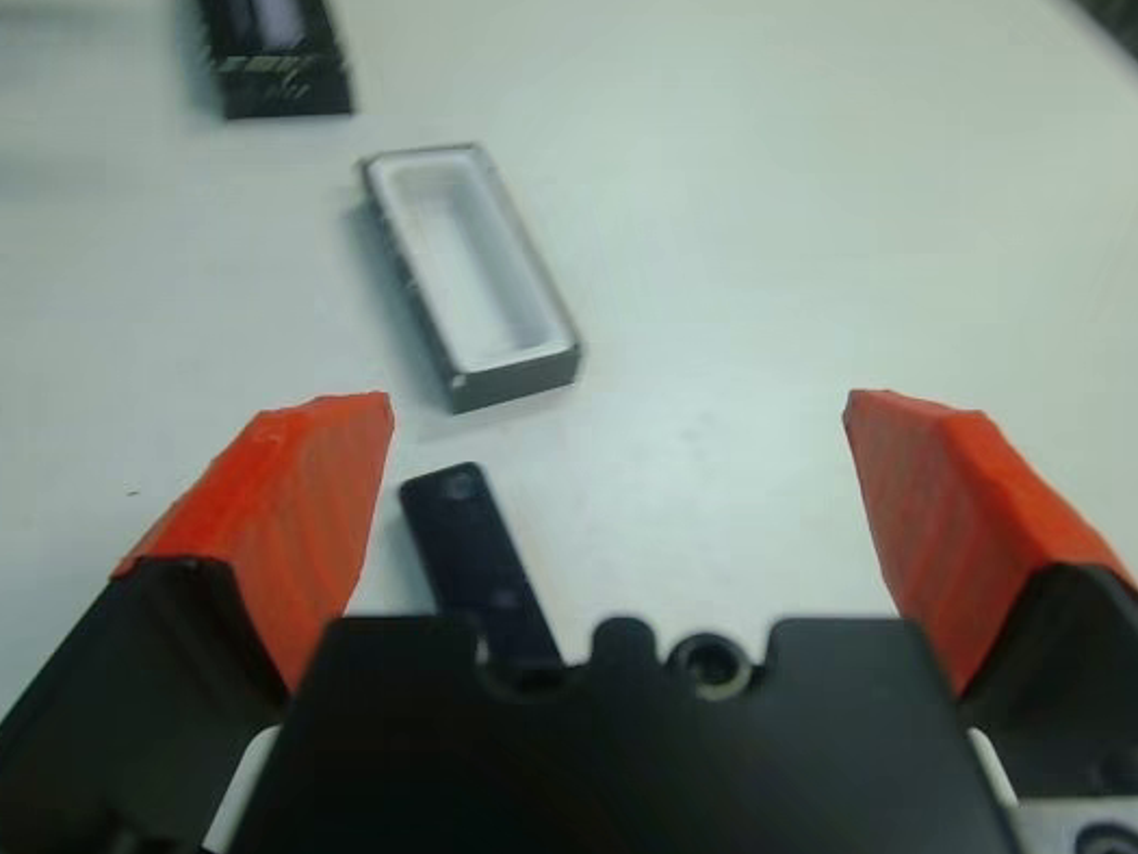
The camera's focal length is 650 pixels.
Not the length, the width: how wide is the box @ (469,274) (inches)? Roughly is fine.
Approximately 2 inches.
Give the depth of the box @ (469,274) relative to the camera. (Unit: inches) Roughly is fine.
Approximately 10 inches.
